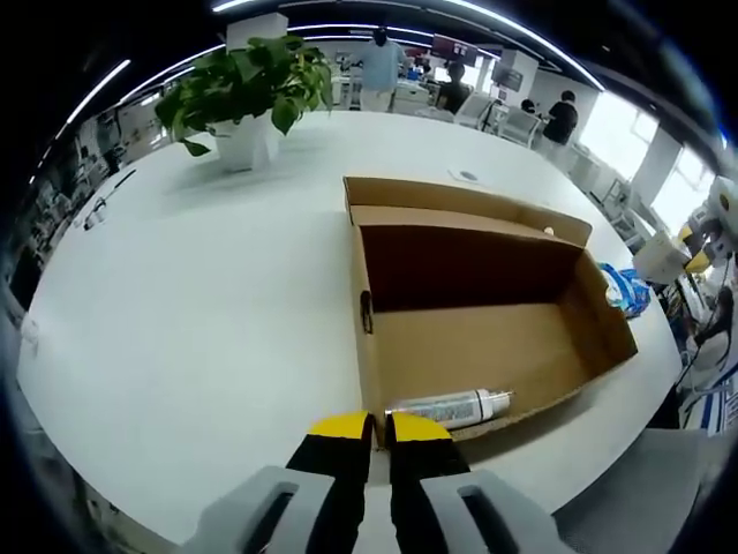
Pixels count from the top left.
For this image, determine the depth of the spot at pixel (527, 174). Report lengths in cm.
58.6 cm.
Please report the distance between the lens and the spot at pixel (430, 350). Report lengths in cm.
22.4 cm.
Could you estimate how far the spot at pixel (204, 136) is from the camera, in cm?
55.9 cm.
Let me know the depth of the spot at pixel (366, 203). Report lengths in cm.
31.1 cm.
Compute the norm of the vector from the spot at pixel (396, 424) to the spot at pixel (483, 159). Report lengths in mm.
723 mm.
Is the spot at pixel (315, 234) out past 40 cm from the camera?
No.
